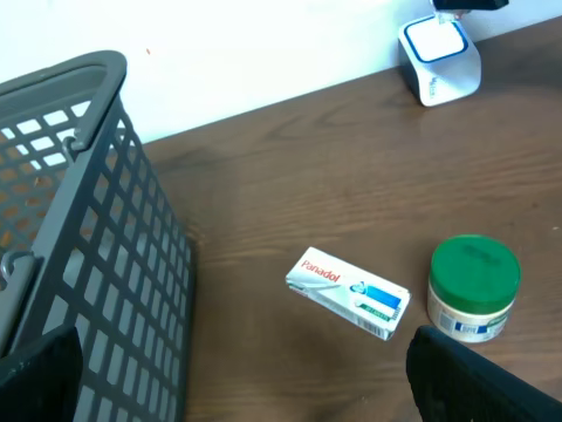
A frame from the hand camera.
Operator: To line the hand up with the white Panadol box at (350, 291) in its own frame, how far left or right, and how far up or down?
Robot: 4.3 inches to the right, 6.8 inches down
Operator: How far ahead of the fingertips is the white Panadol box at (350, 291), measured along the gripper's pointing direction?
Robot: 9.6 inches
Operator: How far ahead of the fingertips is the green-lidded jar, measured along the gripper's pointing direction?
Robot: 7.4 inches
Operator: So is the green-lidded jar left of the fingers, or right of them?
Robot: right
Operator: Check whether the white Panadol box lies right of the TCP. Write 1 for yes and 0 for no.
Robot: 1
